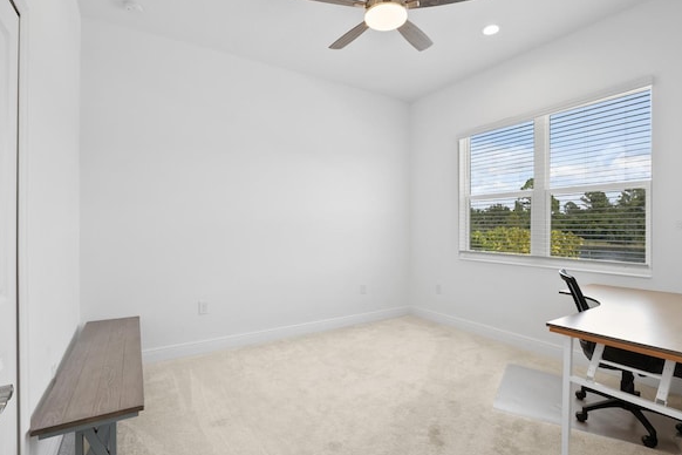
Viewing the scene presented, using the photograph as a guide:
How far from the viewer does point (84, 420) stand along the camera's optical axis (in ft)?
5.08

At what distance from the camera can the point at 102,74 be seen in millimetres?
3031

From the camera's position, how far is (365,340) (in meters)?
3.83

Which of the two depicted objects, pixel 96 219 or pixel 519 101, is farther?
pixel 519 101

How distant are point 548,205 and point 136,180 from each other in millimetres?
3906

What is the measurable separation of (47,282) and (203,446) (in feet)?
4.04

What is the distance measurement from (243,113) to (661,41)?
143 inches

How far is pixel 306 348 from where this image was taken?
11.8ft

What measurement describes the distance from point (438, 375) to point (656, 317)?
1.54 meters

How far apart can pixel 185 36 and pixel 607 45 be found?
3.71 metres

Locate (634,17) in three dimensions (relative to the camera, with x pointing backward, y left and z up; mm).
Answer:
(-2811, -2359, 1690)

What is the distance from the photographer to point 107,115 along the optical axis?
10.0ft

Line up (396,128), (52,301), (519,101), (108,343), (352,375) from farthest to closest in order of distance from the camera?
(396,128), (519,101), (352,375), (108,343), (52,301)

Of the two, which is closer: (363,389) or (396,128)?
(363,389)

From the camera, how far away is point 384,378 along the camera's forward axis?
2.91m

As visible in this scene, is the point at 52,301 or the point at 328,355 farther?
the point at 328,355

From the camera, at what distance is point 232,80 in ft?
11.9

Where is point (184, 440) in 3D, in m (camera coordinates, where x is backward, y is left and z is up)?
(-2.08, 0.91, -1.24)

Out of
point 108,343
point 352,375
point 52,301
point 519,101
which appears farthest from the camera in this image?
point 519,101

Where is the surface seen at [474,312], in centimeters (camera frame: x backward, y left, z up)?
(-409, -154, -98)

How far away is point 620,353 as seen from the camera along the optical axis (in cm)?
210

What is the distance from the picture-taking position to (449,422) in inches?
88.4

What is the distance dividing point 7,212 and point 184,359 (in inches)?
94.0
